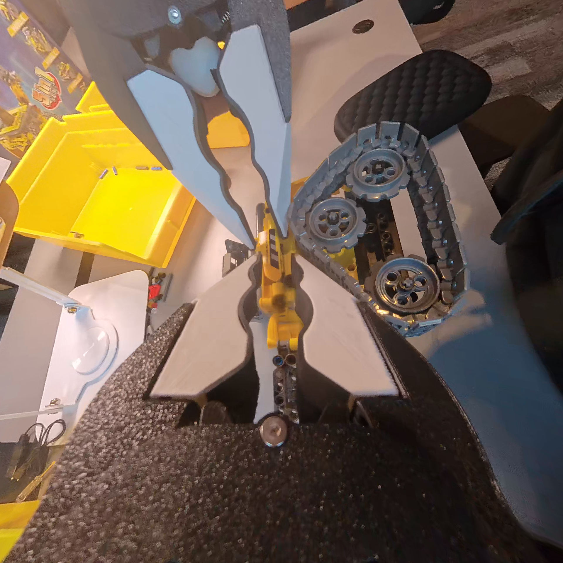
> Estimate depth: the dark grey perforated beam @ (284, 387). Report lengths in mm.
142 millimeters
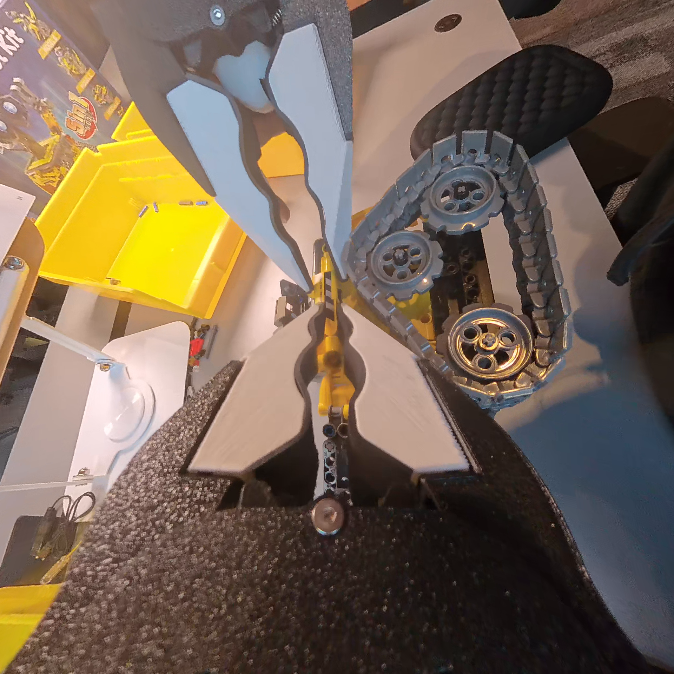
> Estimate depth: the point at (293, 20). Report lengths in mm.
108 millimeters
